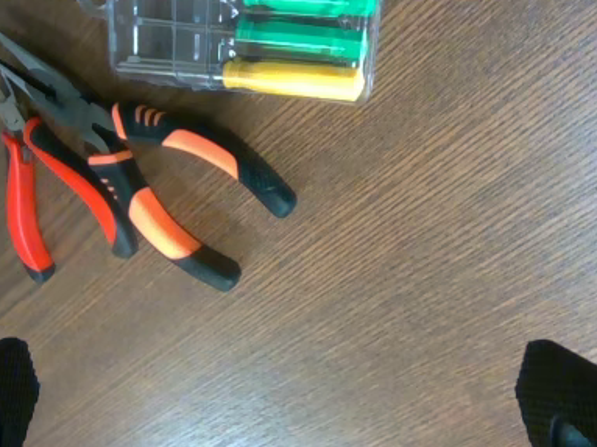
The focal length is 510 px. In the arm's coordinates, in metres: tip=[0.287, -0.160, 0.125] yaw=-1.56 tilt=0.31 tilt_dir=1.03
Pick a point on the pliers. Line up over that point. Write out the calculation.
Pliers: pixel (125, 122)
Going straight down, the gripper lands at: (357, 181)
Error right in the picture ≈ -0.103 m
Error up in the picture ≈ 0.024 m
Picture right, in the arm's axes = (cos(yaw), sin(yaw)) = (cos(-1.56), sin(-1.56)) = (0.011, -1.000)
Picture up, in the arm's axes = (-sin(yaw), cos(yaw)) = (1.000, 0.011)
Move = error right × picture right + error up × picture up = -0.103 × (0.011, -1.000) + 0.024 × (1.000, 0.011) = (0.023, 0.103) m
Target = tip + move = (0.287, -0.160) + (0.023, 0.103) = (0.310, -0.057) m
Length of the move = √(0.023² + 0.103²) = 0.106 m
Lined up to begin with (within 0.02 m)? 0.106 ≥ 0.02, so no
